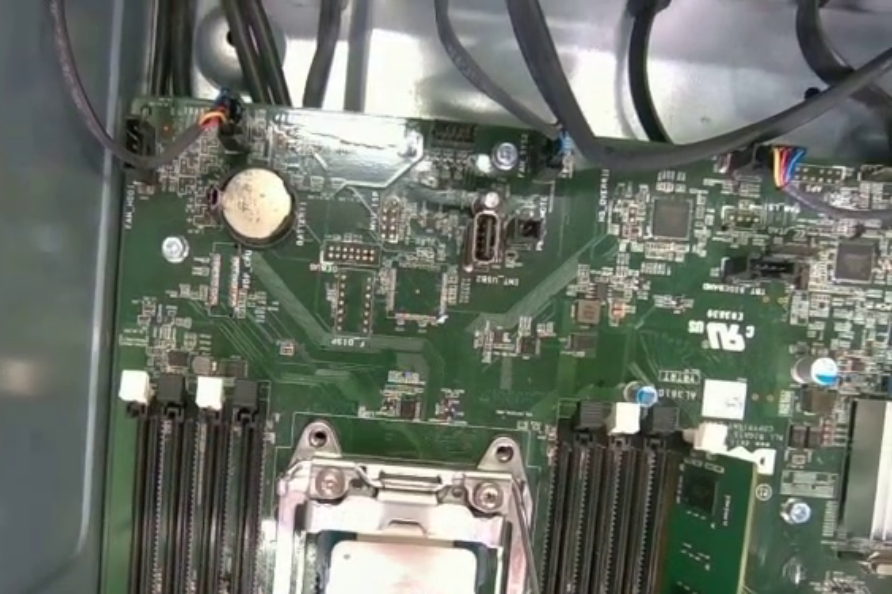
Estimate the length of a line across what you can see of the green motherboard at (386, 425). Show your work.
Physical size ≈ 22.5 cm
Endpoints: (111, 425), (853, 425)
Apparent size = 853 - 111 = 742 px
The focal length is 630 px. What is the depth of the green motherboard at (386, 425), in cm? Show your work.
Distance = focal length × physical size / apparent size = 630 × 22.5 / 742 = 19.1 cm
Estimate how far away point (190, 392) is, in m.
0.184
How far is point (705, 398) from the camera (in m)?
0.190
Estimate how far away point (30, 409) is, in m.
0.148
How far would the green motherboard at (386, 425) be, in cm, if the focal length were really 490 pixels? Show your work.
Distance = focal length × physical size / apparent size = 490 × 22.5 / 742 = 14.9 cm
